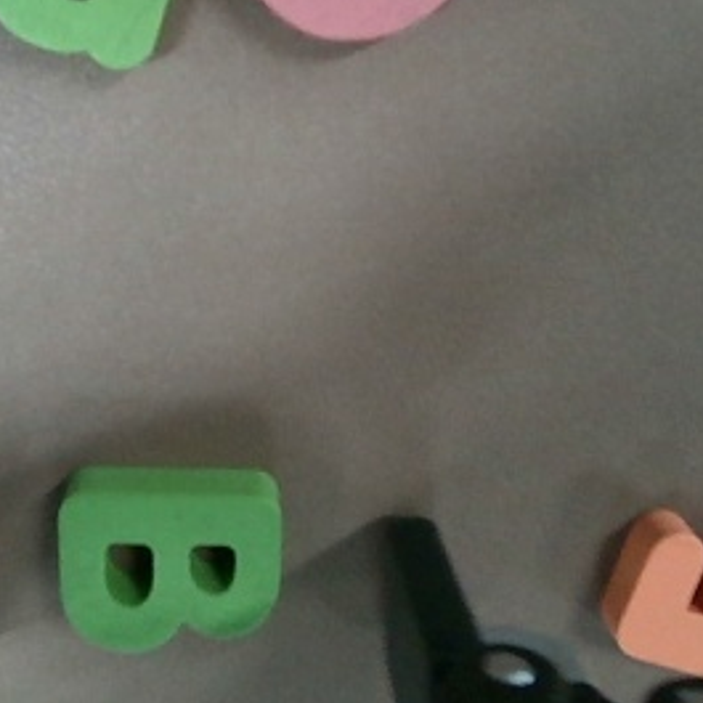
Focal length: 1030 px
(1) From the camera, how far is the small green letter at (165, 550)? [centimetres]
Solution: 14.3
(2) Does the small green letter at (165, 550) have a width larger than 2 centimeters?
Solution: yes
